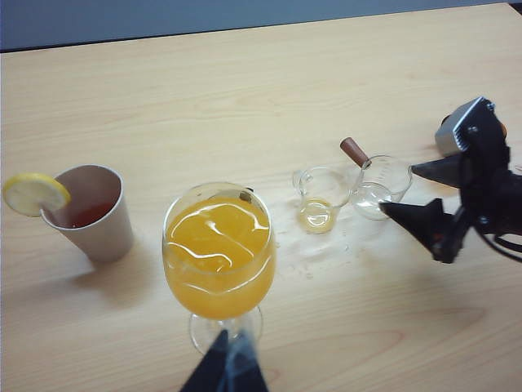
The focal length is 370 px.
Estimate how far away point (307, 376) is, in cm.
36.1
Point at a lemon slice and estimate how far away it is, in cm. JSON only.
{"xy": [28, 192], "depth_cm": 33.5}
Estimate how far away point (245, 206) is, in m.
0.240
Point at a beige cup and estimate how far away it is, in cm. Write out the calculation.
Position in the image: (93, 199)
Edge pixels: (76, 166), (93, 260)
Apparent size = sqrt((93 - 76)**2 + (260 - 166)**2) = 96 px
Physical size ~ 10.4 cm
Depth = focal length * physical size / apparent size = 370 * 10.4 / 96 = 40.1 cm
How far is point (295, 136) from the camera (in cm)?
54.4
